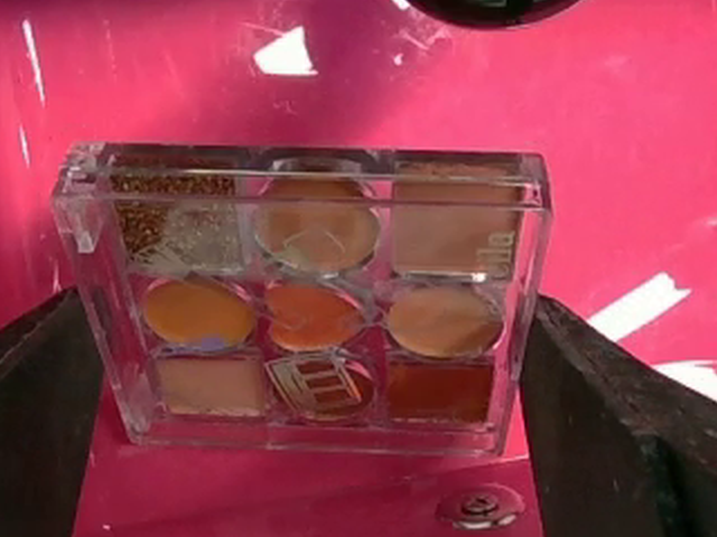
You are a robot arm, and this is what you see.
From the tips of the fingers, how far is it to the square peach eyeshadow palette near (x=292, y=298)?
That's about 0.026 m.
